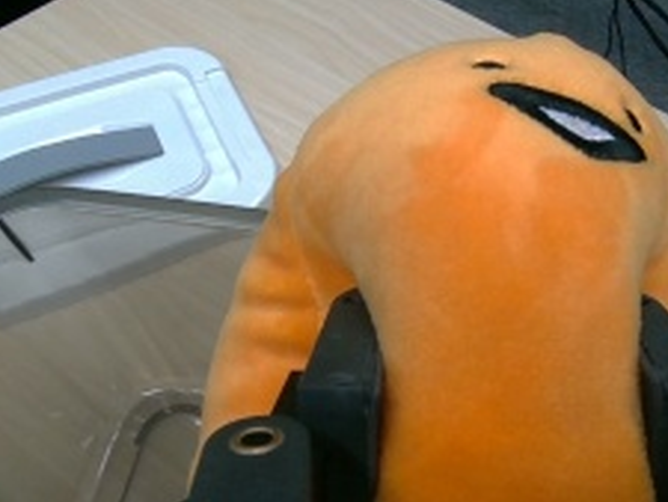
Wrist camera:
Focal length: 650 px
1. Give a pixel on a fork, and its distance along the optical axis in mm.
No fork in this image.
